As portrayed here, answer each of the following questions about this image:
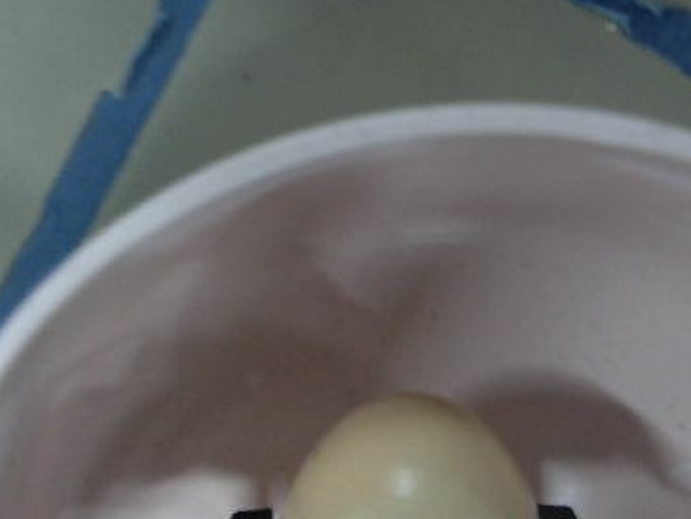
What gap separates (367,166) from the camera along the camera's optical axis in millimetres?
167

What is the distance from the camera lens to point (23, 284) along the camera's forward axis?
0.572 ft

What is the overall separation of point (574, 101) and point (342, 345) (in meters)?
0.065

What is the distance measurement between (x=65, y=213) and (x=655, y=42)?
0.118 metres

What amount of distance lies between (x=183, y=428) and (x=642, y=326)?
0.303ft

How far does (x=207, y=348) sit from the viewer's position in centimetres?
17.4

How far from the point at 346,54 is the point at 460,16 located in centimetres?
2.2

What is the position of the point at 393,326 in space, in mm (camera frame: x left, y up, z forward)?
(-10, -13, 174)

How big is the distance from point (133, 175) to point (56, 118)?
0.060ft

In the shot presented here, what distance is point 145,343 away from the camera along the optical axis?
0.171m

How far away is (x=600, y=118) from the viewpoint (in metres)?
0.166

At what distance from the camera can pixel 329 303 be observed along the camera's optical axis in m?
0.174

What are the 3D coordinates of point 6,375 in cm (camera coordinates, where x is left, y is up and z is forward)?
(6.1, -2.1, 15.7)

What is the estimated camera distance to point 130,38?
166 mm

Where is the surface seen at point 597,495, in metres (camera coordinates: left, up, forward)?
(-0.050, -0.047, 0.177)

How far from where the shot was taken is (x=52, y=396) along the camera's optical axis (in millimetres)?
170

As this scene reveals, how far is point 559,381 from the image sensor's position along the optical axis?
0.173 meters
